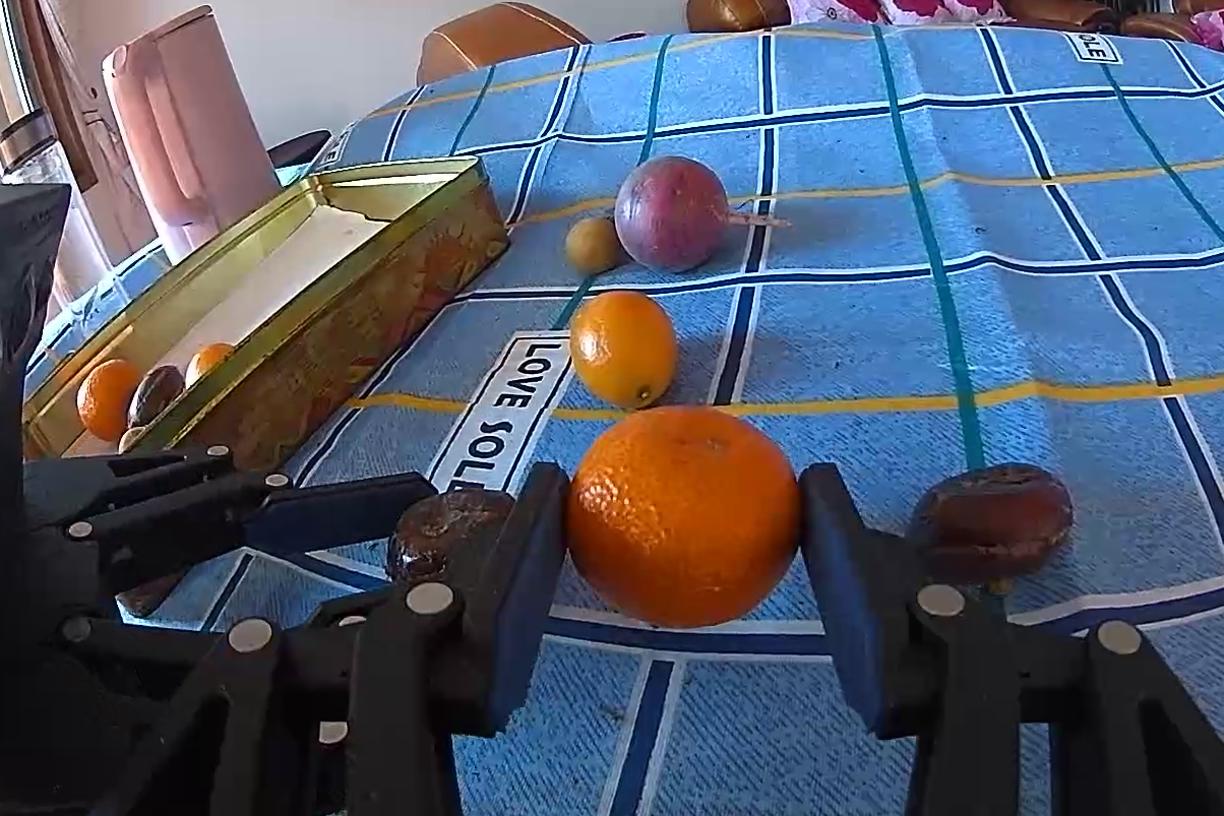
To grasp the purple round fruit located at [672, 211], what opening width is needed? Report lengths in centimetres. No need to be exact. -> 5 cm
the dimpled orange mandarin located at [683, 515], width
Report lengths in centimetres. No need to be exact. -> Just about 4 cm.
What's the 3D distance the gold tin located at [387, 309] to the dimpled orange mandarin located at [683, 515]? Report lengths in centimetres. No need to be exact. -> Approximately 21 cm.
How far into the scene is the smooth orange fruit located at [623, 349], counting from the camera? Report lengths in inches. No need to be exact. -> 8 in, roughly.
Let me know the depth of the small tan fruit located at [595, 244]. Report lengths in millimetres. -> Estimated at 282 mm.
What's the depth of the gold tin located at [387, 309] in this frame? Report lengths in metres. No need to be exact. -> 0.26 m, roughly.
